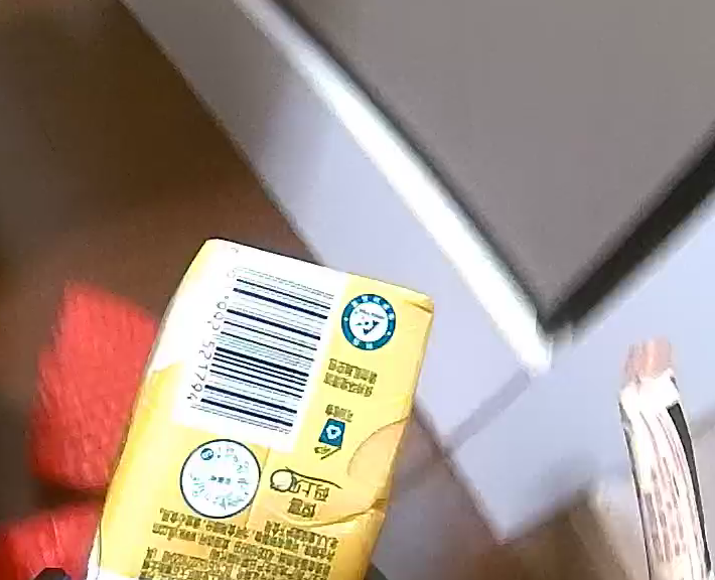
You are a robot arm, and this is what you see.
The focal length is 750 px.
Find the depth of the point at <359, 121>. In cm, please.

39.1 centimeters

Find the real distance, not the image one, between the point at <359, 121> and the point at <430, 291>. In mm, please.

96 millimeters

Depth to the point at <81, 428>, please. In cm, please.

32.5 centimeters

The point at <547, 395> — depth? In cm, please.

33.0 centimeters

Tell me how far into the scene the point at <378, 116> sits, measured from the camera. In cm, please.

38.5 centimeters

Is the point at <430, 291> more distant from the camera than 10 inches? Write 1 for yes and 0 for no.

1

